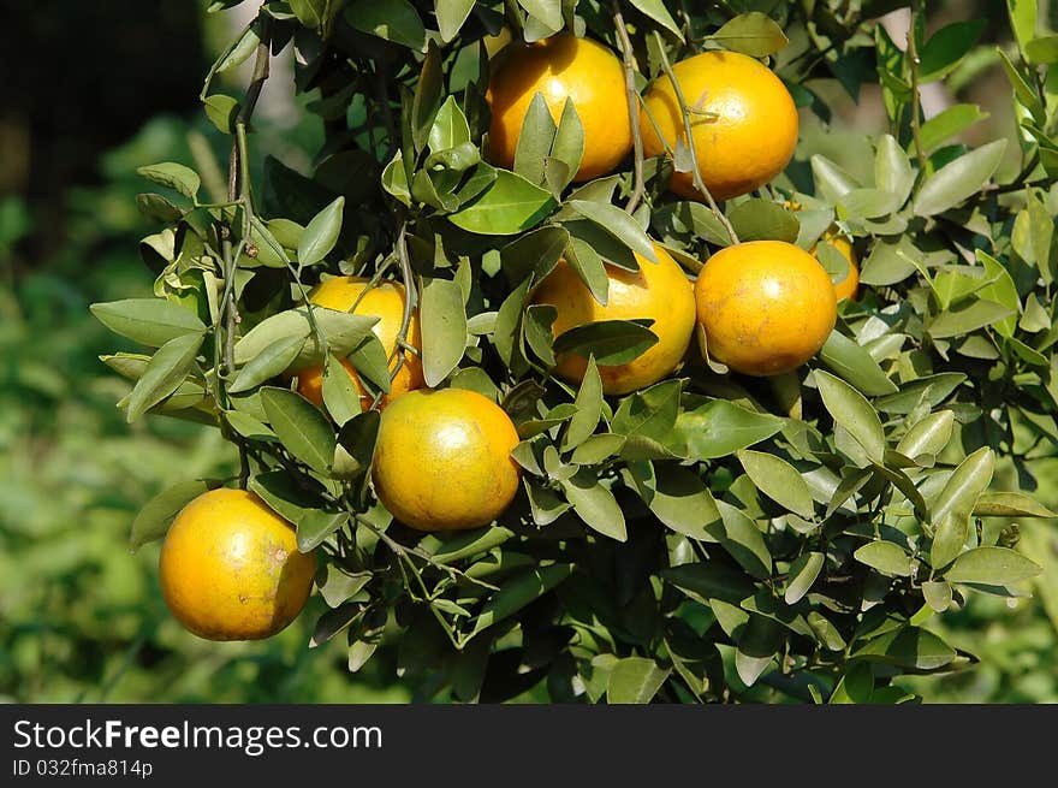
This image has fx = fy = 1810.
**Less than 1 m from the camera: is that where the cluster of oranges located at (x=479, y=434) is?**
Yes

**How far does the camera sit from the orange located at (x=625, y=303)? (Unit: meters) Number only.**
0.783

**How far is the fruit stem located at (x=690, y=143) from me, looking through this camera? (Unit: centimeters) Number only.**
81.3

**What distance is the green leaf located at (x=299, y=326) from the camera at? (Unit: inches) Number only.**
30.3

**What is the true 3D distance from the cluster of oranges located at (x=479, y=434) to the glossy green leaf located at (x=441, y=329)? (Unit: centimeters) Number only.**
5.0

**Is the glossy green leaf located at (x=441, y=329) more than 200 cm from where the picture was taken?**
No

